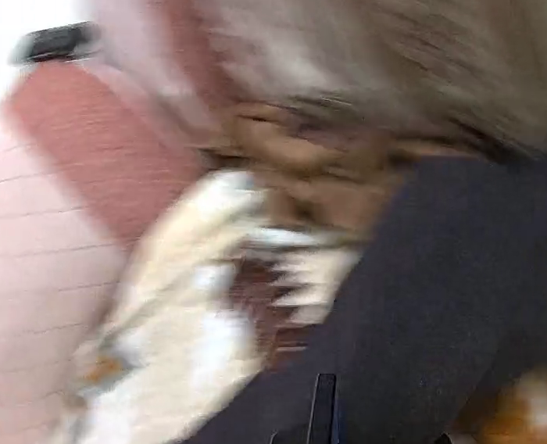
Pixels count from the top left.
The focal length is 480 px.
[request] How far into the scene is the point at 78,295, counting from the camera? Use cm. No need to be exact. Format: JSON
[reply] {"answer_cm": 41}
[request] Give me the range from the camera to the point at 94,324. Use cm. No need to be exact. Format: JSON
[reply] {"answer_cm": 40}
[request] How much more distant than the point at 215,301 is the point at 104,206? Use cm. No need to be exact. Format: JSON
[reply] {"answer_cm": 9}
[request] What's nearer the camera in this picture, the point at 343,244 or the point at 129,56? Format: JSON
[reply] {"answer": "point at 343,244"}
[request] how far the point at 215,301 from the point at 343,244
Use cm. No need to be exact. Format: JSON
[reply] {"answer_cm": 10}
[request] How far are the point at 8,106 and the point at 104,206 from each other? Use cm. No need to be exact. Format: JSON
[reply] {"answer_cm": 17}
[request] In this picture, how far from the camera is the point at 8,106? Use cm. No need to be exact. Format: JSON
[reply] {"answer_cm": 45}
